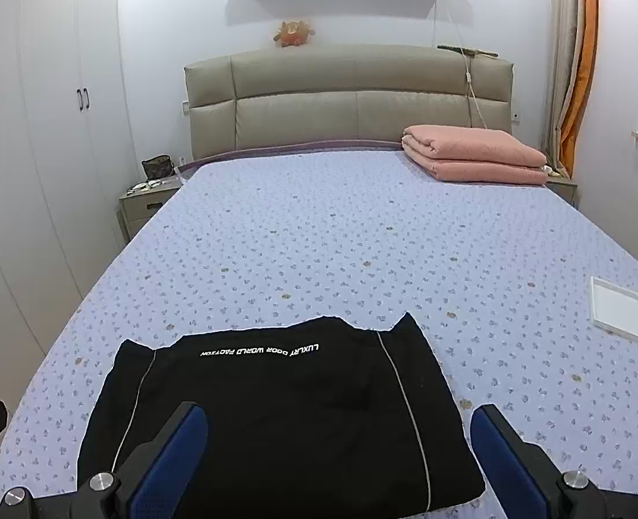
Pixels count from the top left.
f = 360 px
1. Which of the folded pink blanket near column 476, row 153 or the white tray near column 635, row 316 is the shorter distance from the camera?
white tray
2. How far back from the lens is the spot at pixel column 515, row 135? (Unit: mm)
1997
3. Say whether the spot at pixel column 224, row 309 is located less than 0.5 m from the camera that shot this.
Nope.
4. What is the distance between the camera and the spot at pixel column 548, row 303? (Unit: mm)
638
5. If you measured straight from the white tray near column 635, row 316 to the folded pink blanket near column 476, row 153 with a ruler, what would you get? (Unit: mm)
971
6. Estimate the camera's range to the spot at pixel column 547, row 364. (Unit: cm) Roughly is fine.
49
